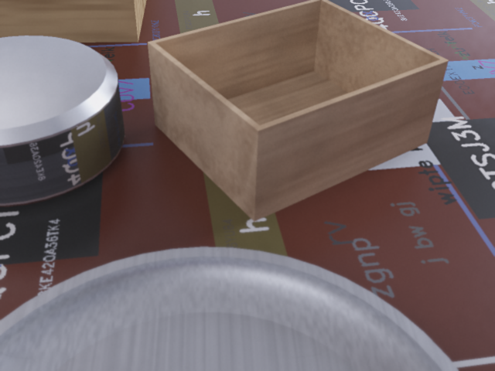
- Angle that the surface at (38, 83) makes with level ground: 0 degrees
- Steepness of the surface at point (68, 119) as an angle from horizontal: 45 degrees
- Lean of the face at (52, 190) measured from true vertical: 1 degree
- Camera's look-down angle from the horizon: 39 degrees
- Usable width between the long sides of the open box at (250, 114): 3.0 in
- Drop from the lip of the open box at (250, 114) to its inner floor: 1.5 in
